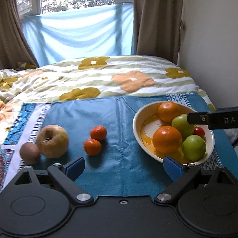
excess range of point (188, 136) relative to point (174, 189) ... 21.7 centimetres
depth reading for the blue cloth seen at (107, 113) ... 38.3 centimetres
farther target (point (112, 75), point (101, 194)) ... point (112, 75)
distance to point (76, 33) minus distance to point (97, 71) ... 27.4 centimetres
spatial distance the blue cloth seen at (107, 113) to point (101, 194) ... 22.2 centimetres
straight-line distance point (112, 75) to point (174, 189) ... 97.0 centimetres
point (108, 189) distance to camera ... 22.8 centimetres
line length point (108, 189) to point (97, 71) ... 95.9 centimetres
